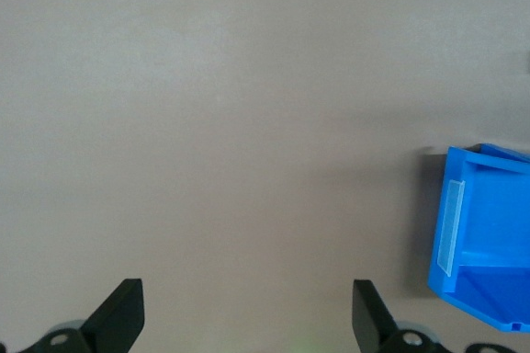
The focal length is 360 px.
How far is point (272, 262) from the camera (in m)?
0.64
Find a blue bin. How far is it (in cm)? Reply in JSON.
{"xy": [495, 267], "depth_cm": 62.2}
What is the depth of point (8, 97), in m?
0.58
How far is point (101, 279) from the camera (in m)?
0.66
